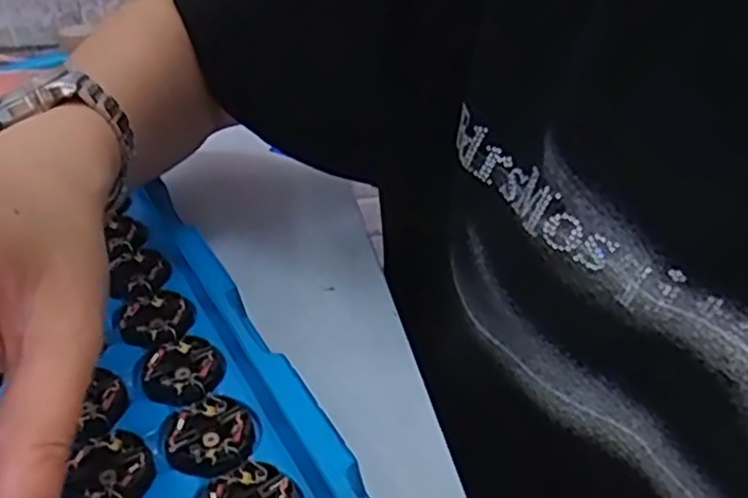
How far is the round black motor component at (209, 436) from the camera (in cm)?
26.8
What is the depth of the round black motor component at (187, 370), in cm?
29.6
